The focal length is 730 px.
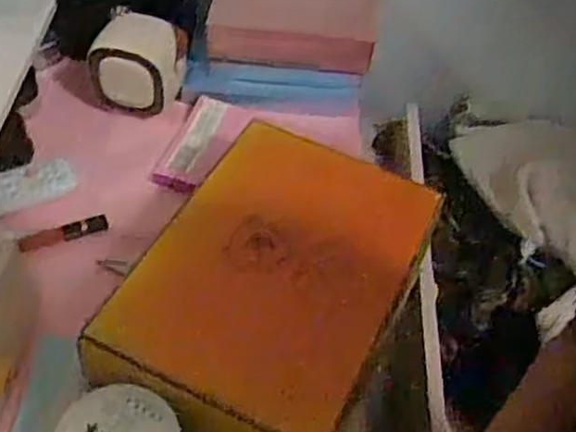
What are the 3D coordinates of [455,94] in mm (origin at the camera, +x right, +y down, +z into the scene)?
(209, -152, 923)

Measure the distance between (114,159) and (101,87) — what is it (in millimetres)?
82

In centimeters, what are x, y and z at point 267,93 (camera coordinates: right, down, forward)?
(-2.5, -14.3, 85.6)

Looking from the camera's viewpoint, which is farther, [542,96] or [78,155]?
[542,96]

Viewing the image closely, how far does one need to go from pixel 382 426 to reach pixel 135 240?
312mm

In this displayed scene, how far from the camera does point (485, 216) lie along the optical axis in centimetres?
88.8

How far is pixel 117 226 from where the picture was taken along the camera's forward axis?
0.720 m

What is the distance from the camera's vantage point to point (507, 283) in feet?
2.739

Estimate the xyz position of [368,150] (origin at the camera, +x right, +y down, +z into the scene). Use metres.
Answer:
(0.101, -0.083, 0.923)

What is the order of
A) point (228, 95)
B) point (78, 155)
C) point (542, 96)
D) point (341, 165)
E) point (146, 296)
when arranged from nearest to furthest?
point (146, 296)
point (341, 165)
point (78, 155)
point (228, 95)
point (542, 96)

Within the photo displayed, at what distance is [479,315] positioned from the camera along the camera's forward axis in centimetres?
82.1

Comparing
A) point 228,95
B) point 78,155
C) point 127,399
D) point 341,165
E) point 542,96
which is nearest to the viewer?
point 127,399

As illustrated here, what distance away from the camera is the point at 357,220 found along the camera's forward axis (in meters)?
0.657

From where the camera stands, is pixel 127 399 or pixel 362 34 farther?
pixel 362 34

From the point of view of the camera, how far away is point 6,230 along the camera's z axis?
70.1cm

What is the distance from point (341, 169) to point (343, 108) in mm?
224

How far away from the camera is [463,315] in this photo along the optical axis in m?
0.821

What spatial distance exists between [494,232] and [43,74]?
0.562 m

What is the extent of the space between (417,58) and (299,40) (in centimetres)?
14.6

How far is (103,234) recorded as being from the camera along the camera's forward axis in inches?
28.14

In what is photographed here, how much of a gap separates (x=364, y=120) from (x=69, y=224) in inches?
15.22

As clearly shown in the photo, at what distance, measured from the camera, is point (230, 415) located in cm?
54.4

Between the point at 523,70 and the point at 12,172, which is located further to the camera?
the point at 523,70
